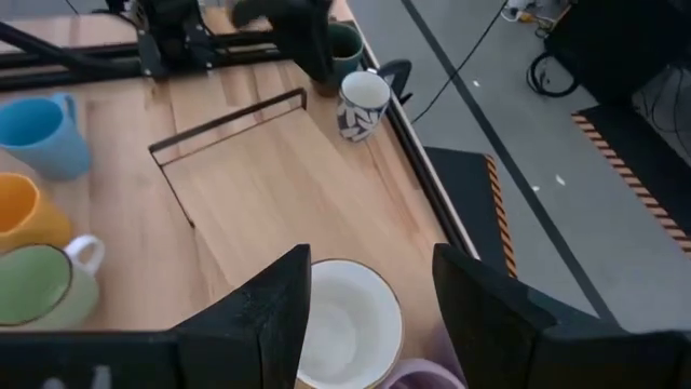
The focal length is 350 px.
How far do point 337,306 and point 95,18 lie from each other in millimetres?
798

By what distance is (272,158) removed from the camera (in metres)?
0.441

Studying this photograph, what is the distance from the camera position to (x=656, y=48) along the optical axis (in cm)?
182.1

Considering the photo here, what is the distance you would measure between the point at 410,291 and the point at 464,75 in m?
2.021

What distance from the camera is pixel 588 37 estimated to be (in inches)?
79.74

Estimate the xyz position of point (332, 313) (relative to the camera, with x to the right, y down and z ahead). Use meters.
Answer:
(-0.008, 0.086, 0.258)

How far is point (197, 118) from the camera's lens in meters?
0.627

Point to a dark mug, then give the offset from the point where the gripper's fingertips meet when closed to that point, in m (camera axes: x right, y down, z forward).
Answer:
(343,49), offset (-0.008, -0.292, 0.540)

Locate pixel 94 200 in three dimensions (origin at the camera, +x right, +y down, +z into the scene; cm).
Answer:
(-37.8, 0.6, 52.9)

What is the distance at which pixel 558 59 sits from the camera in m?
2.208

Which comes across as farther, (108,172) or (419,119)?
(419,119)

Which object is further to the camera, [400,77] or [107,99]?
[400,77]

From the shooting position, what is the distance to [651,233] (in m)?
1.713

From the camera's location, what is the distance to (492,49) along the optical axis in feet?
7.474

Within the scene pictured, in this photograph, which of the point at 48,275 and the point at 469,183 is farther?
the point at 469,183

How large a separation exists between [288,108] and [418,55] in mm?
1895

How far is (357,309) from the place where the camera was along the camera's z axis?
0.849 ft

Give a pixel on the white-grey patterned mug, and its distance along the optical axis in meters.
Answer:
(364, 104), 0.576 meters

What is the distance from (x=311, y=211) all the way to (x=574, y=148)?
202.4 cm
